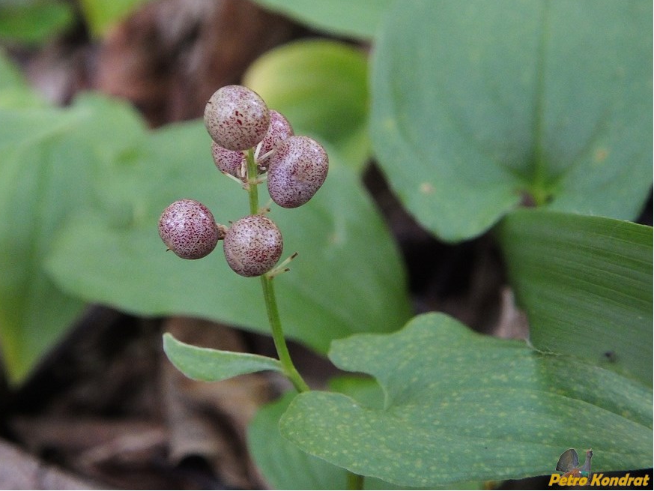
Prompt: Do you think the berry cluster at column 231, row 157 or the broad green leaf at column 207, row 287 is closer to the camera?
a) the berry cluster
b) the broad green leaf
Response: a)

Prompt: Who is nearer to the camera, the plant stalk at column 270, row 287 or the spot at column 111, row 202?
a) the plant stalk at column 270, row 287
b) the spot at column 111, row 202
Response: a)

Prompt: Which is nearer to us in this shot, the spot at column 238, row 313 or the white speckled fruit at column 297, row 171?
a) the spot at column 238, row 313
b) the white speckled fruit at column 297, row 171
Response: b)

